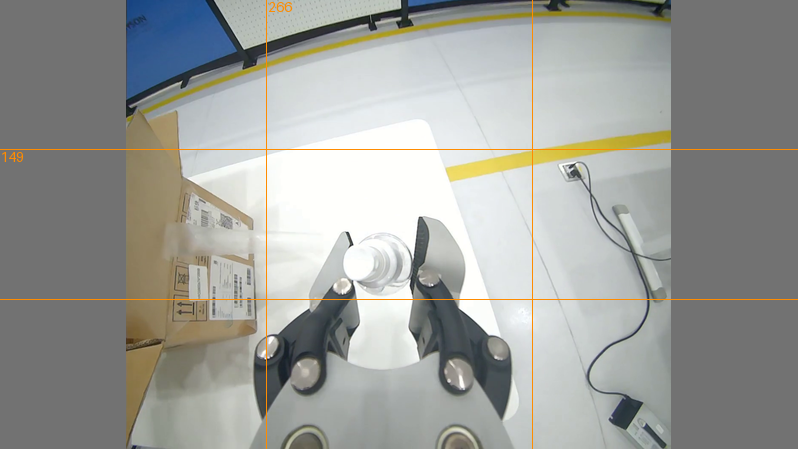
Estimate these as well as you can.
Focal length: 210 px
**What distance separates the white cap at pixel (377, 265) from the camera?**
0.090 metres.

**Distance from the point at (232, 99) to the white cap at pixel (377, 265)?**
2.232 metres.

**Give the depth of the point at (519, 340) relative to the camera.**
0.833 metres.

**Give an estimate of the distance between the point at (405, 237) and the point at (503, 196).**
0.906 metres.

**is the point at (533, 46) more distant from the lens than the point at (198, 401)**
Yes.

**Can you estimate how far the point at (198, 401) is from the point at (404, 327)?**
0.381 metres.

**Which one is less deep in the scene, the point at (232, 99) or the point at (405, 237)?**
The point at (405, 237).

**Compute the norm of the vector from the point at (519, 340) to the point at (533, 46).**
2.194 metres.

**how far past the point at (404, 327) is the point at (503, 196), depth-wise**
0.732 metres.

